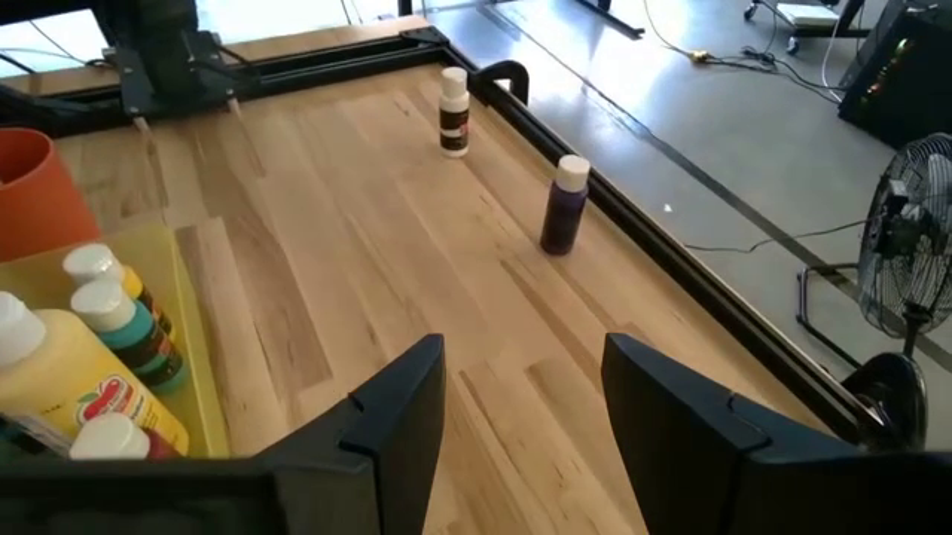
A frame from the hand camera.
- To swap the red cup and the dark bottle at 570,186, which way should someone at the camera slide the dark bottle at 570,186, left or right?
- Left.
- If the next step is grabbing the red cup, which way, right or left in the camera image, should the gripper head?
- Left.
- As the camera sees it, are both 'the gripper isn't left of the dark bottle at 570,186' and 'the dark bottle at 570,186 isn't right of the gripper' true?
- No.
